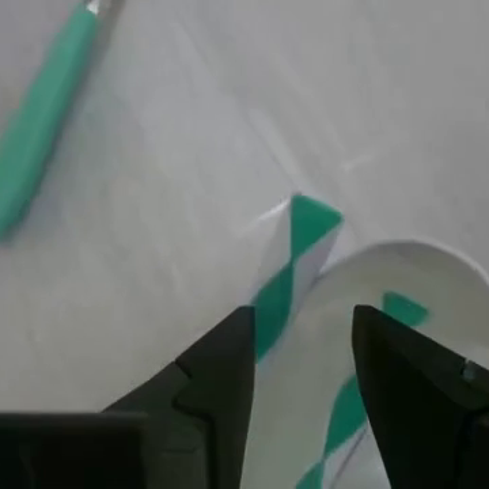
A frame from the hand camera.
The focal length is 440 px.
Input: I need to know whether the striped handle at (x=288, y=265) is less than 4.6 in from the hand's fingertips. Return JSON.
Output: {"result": true}
